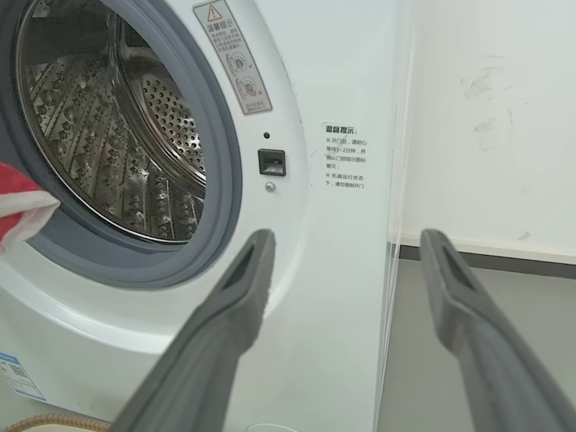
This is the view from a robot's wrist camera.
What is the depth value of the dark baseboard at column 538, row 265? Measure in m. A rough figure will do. 0.84 m
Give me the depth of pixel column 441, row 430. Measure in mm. 561 mm
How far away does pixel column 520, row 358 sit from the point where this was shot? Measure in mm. 63 mm
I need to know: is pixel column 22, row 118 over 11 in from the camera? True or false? True
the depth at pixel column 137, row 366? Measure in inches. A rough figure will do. 20 in
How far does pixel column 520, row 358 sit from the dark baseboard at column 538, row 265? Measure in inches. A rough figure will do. 38 in
